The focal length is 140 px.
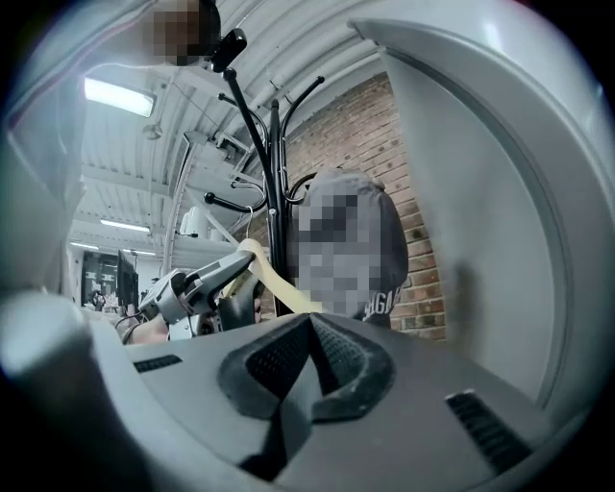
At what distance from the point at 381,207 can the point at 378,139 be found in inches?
32.07

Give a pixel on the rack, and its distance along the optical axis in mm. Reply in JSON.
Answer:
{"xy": [273, 193], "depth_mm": 272}

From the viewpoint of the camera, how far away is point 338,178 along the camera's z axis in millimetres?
143

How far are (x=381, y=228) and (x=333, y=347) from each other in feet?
0.333

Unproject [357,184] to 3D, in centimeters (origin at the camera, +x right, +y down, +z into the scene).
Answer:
(4.7, -5.4, 12.8)

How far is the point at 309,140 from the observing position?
1003 mm

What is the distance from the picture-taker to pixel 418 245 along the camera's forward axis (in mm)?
505

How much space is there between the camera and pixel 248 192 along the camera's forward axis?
1.000 m

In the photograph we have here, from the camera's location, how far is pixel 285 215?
0.281 metres

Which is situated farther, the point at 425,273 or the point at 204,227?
the point at 204,227

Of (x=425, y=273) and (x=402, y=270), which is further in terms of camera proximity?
(x=425, y=273)

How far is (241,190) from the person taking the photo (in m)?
0.966

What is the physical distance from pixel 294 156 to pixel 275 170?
3.235ft

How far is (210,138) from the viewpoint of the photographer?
51.51 inches

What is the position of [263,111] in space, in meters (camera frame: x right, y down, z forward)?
(-0.423, -1.253, 1.086)

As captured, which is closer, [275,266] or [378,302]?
[378,302]

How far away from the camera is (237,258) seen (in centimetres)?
18.1

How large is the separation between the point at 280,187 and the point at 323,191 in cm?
15.9
